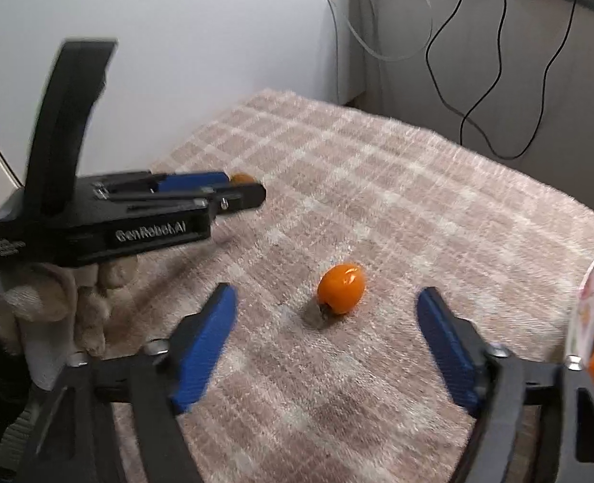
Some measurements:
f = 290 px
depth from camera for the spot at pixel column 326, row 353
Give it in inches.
6.0 inches
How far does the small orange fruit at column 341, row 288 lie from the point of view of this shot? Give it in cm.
15.4 centimeters
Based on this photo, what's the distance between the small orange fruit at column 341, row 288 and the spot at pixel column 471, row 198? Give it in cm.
12.7 centimeters
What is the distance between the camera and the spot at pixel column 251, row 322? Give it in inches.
6.8 inches
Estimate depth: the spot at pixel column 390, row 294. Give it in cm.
16.5 centimeters
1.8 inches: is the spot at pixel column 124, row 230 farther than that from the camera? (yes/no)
Yes
